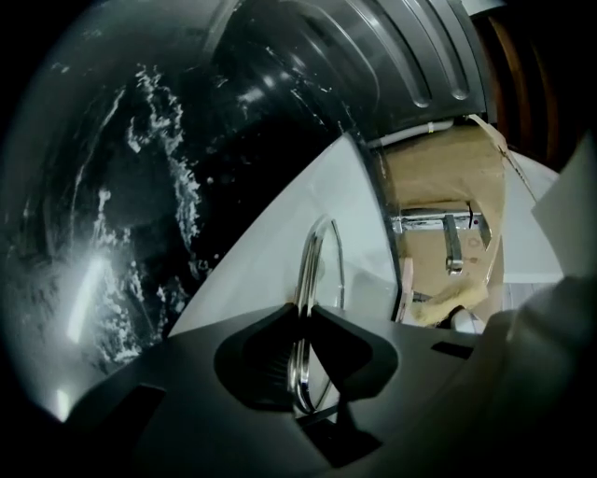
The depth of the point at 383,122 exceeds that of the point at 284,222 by 5.0 centimetres.
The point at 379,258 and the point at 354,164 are 22.4 centimetres apart.
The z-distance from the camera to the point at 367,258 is 33.1 centimetres.
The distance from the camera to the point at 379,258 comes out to 30.6 centimetres.
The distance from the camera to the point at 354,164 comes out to 19.1 centimetres.
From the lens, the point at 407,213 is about 25.4 centimetres away.
